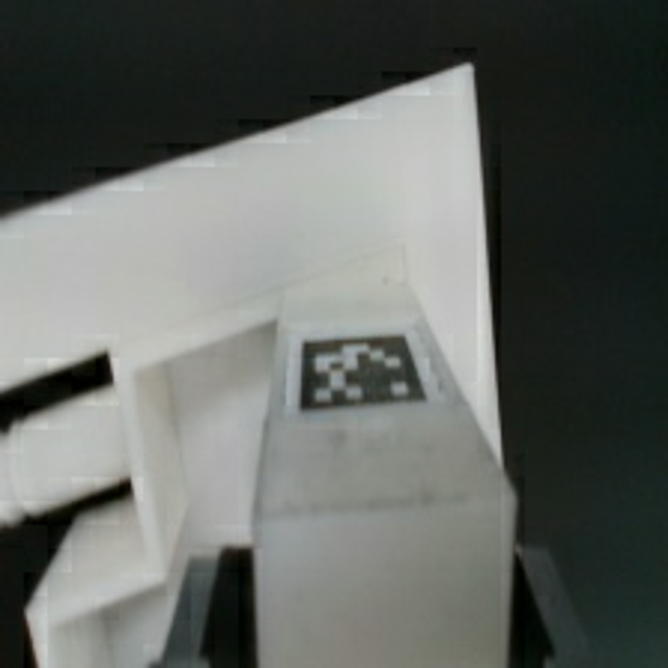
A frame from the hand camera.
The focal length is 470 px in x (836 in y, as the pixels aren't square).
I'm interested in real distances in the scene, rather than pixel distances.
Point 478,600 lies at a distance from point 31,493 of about 4.7 inches.
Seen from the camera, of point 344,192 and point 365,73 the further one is point 365,73.
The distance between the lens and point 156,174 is 4.4 inches.
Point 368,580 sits 2.4 inches from the camera.
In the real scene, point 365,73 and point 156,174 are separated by 2.4 inches, point to point.
